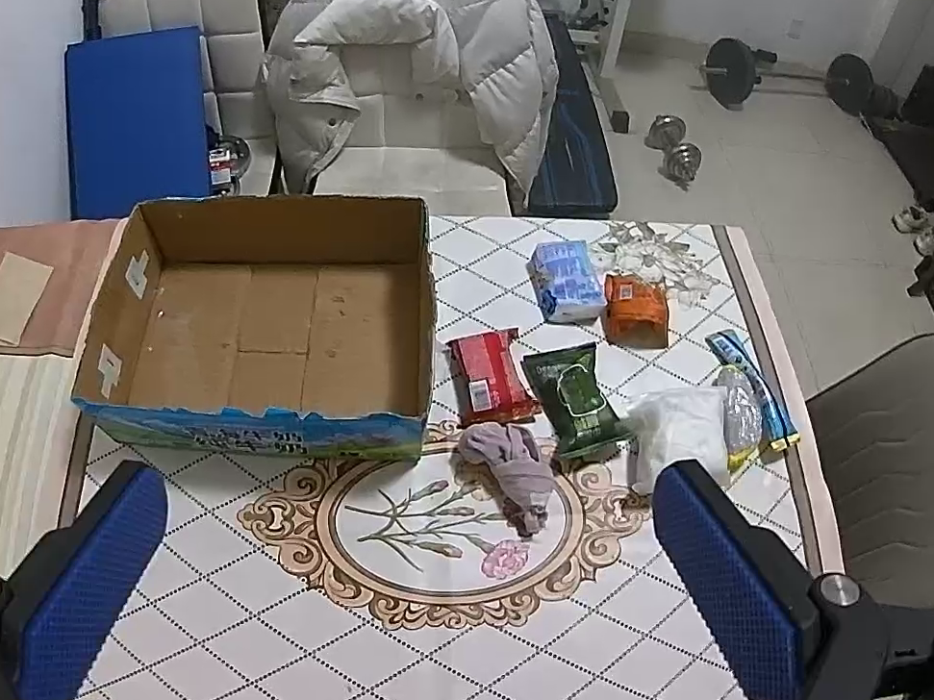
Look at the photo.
Between the green pack at (575, 396) and the patterned table at (404, 610), the more distant from the lens is the green pack.
Between the white bag at (677, 422) and the blue-white pack at (565, 279), the more distant from the lens is the blue-white pack.
Between the white puffer jacket at (502, 51) and the red pack at (487, 375), the more distant from the lens is the white puffer jacket.
Between the empty cardboard box at (261, 326) and the crumpled mauve cloth at (513, 472), the more distant from the lens is the empty cardboard box.
The span of the blue-white pack at (565, 279) from edge to edge is 0.077 meters.
The 3D distance between the green pack at (575, 396) and the orange pack at (635, 308) comes to 0.132 meters.
In this image, the depth of the orange pack at (635, 308) is roughly 0.623 meters.
